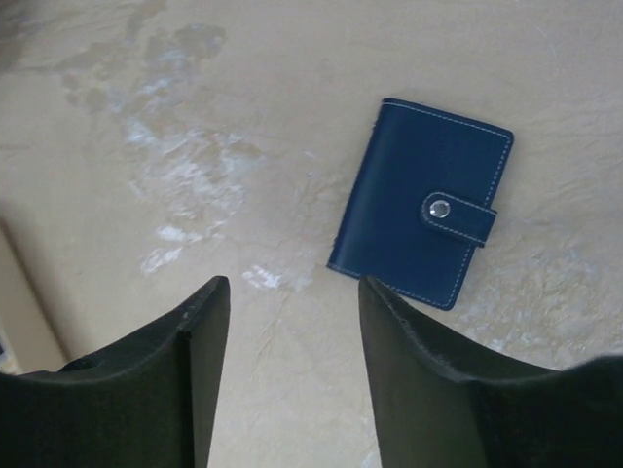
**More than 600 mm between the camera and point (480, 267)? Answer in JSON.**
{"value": false}

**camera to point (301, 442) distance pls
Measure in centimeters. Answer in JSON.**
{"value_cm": 26.7}

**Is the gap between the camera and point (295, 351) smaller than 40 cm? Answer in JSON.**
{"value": true}

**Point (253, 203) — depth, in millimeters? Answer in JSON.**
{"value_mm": 273}

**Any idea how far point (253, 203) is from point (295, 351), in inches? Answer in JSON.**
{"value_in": 3.9}

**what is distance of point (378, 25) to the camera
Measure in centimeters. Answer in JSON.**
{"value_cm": 26.0}

